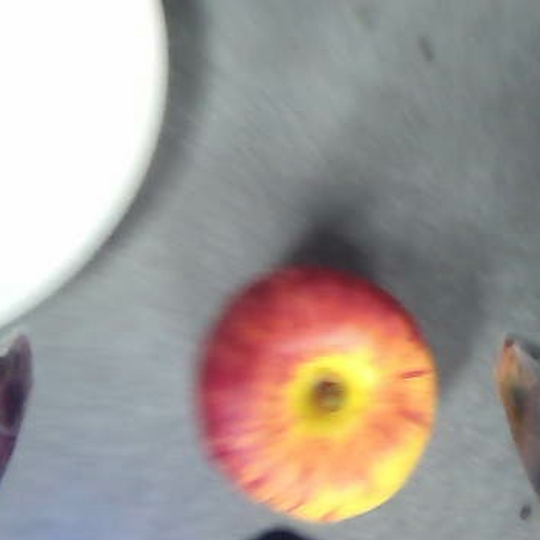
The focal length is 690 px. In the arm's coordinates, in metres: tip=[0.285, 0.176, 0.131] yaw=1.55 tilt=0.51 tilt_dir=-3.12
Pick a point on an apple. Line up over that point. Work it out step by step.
Apple: pixel (320, 383)
Spot straight below the gripper: (271, 343)
Gap right in the image ~ 0.013 m
Gap up in the image ~ -0.010 m
Image right, in the arm's axes = (cos(yaw), sin(yaw)) = (cos(1.55), sin(1.55)) = (0.021, 1.000)
Image up, in the arm's axes = (-sin(yaw), cos(yaw)) = (-1.000, 0.021)
Move = gap right * image right + gap up * image up = 0.013 * (0.021, 1.000) + (-0.010) * (-1.000, 0.021) = (0.010, 0.013) m
New position = tip + move = (0.285, 0.176) + (0.010, 0.013) = (0.295, 0.189) m
Length of the move = sqrt(0.010**2 + 0.013**2) = 0.016 m
Already lined up (within 0.02 m)? 0.016 < 0.02, so yes
